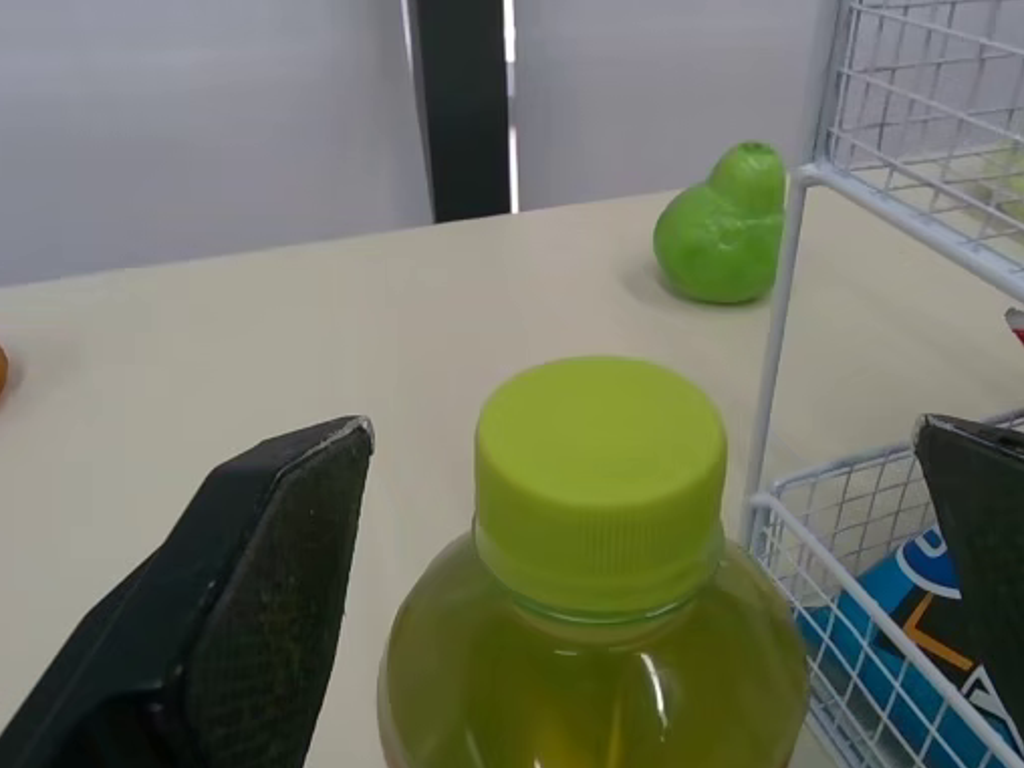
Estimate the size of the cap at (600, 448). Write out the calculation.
Actual size ≈ 2.9 cm
Edges: (600, 357), (600, 613)
Apparent size = 613 - 357 = 256 px
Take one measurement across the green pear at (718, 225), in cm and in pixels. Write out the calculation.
Actual size ≈ 8.1 cm
Edges: (709, 300), (728, 150)
Apparent size = √((728 - 709)² + (300 - 150)²) = 151 px
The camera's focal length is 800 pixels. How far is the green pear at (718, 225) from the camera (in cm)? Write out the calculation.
Distance = focal length · actual size / apparent size = 800 · 8.1 / 151 = 42.9 cm
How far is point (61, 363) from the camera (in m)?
0.392
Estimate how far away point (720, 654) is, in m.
0.100
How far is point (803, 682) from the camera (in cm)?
11.3
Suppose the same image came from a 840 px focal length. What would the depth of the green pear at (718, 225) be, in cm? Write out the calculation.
Distance = focal length · actual size / apparent size = 840 · 8.1 / 151 = 45.1 cm
